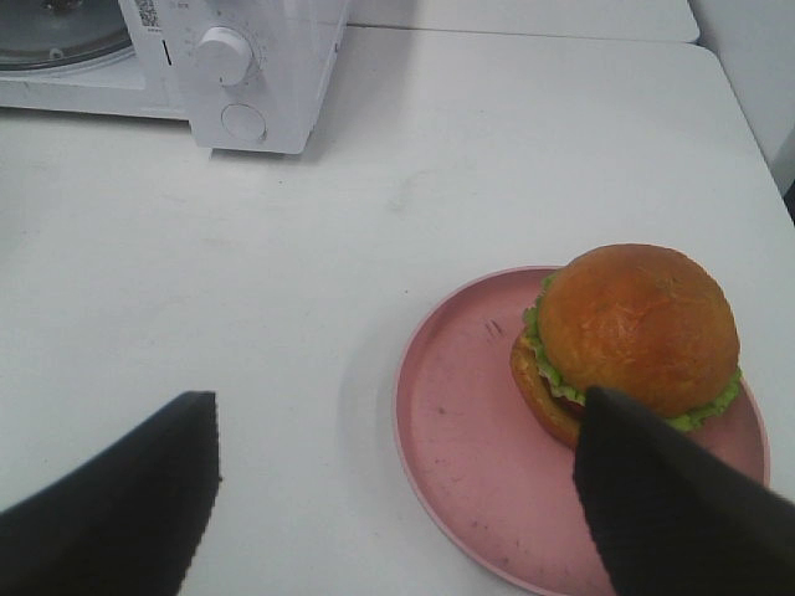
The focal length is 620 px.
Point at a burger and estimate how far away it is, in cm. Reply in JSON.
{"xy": [634, 337], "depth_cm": 31.0}
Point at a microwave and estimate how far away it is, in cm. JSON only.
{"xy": [250, 63], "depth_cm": 45.4}
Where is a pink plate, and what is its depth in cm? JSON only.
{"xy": [472, 435], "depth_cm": 37.2}
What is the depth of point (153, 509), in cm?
9.0
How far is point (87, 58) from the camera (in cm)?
55.0
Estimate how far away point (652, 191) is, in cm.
52.9
